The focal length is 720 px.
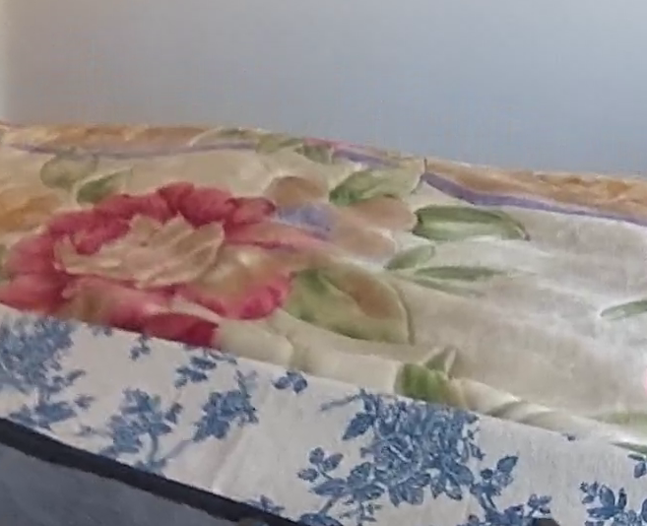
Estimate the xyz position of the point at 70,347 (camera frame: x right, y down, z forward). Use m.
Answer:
(-0.142, 0.043, 0.388)

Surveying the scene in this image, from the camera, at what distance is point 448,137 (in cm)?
147.4

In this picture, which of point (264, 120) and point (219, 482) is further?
point (264, 120)

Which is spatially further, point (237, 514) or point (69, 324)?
point (69, 324)

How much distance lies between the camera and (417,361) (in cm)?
42.7

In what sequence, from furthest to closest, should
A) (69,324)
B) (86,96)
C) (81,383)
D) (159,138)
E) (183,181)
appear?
(86,96) → (159,138) → (183,181) → (69,324) → (81,383)

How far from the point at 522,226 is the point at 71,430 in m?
0.420

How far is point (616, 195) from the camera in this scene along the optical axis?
2.150 ft

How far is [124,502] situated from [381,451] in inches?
4.52

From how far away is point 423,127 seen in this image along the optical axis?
4.877 ft

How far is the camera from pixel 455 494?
0.289 m

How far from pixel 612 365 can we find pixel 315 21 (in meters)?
1.226

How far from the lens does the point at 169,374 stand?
0.364m

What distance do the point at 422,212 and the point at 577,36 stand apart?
876 mm

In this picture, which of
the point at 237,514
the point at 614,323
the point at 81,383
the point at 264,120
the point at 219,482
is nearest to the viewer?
the point at 237,514

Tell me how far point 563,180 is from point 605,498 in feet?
1.479

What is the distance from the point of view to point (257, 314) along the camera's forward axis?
1.575ft

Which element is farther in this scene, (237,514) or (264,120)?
(264,120)

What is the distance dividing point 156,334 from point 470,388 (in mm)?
189

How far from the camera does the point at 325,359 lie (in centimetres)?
39.1

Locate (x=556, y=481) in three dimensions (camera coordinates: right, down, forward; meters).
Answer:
(0.100, 0.093, 0.293)

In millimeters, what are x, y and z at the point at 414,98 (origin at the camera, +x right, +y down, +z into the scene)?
(180, -341, 1469)

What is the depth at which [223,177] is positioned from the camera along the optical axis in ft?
2.293
